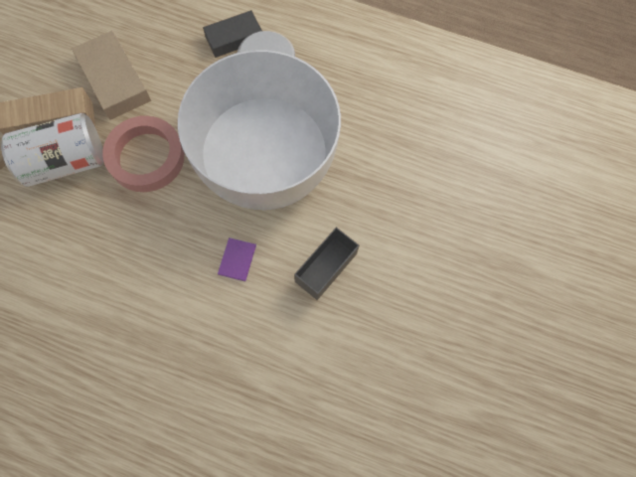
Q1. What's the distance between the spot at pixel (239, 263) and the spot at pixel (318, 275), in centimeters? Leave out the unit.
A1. 10.7

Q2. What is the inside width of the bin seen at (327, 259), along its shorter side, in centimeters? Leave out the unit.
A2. 3.7

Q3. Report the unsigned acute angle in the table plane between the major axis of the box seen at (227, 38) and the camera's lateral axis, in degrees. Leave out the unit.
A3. 25

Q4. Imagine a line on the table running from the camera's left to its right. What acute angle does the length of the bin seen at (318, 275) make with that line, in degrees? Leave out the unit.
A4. 50

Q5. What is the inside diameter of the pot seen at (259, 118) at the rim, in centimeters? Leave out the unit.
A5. 20.4

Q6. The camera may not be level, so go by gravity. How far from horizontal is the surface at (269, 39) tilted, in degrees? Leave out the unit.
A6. 0

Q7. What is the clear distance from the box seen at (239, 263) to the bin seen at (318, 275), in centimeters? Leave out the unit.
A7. 6.3

